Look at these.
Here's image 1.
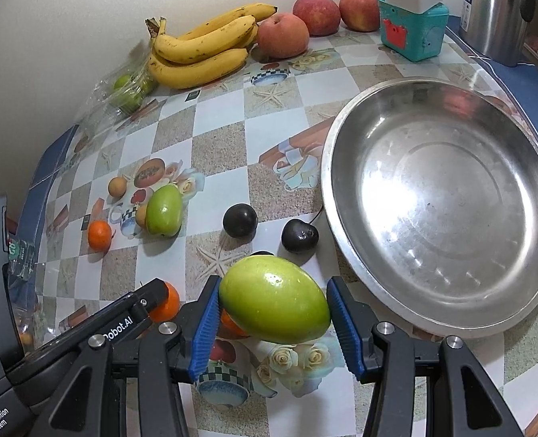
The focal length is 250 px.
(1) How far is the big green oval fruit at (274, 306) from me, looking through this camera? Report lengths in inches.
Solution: The depth is 3.7 inches.
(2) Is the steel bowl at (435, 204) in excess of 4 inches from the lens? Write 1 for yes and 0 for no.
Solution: 1
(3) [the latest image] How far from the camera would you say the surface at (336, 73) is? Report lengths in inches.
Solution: The camera is 10.0 inches from the surface at (336, 73).
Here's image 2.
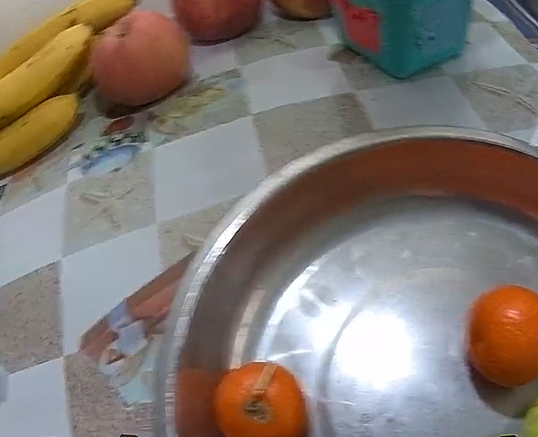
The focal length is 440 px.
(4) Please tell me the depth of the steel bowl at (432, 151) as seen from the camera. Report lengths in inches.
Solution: I'd estimate 7.8 inches.
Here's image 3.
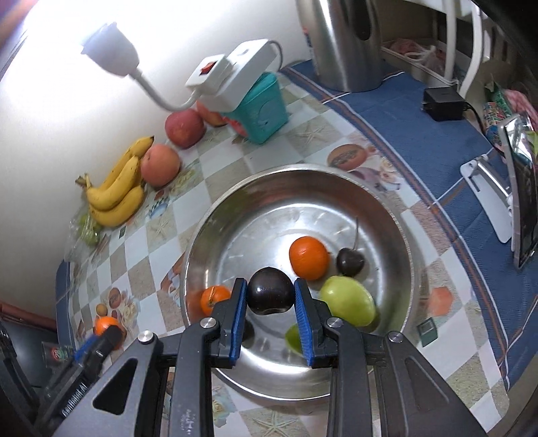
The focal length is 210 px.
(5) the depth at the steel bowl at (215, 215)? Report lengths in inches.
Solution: Its depth is about 8.9 inches.
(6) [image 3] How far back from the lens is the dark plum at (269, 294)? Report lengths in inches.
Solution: 4.2 inches from the camera.
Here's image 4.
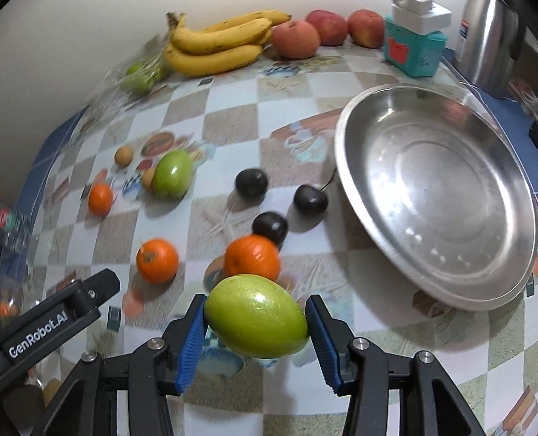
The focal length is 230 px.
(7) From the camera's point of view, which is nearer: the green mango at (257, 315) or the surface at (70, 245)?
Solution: Pretty sure it's the green mango at (257, 315).
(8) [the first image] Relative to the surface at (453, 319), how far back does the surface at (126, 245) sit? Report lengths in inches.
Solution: That's about 5.1 inches.
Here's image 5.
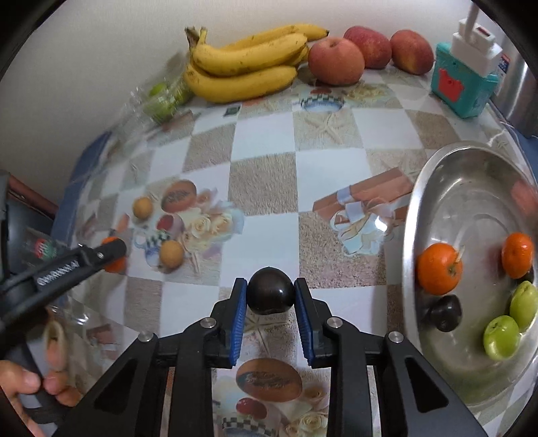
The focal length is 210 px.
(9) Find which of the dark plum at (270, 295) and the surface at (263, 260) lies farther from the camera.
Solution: The surface at (263, 260), by depth.
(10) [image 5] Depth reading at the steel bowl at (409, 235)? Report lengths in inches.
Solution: I'd estimate 4.2 inches.
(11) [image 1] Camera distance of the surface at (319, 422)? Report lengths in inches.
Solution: It's roughly 5.3 inches from the lens.
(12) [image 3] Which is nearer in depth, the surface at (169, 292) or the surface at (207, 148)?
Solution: Closer: the surface at (169, 292)
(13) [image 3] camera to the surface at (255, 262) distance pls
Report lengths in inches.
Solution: The camera is 8.7 inches from the surface at (255, 262).
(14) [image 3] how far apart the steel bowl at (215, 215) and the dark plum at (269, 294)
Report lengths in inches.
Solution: It comes to 5.6 inches.
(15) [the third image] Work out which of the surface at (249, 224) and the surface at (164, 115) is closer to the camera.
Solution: Looks like the surface at (249, 224).
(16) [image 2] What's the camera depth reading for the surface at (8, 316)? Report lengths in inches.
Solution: I'd say 9.3 inches.
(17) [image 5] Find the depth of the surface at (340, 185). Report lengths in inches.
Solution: Roughly 6.4 inches.
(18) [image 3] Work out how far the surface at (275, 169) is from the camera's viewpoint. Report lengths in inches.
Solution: 8.4 inches, roughly.
